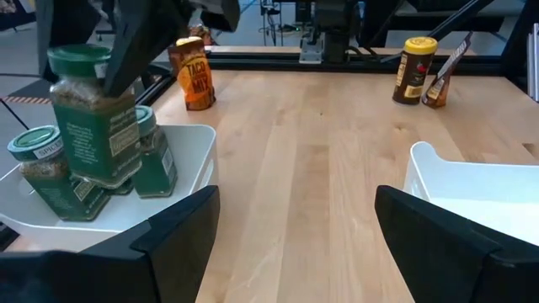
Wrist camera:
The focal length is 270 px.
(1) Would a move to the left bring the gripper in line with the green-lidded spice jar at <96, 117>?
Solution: yes
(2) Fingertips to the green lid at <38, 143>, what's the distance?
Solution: about 10.9 inches
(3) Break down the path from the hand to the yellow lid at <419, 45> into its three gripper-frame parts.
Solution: right: 8.9 inches, up: 2.8 inches, forward: 14.7 inches
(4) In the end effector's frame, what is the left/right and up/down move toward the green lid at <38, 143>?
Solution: left: 9.2 inches, down: 0.9 inches
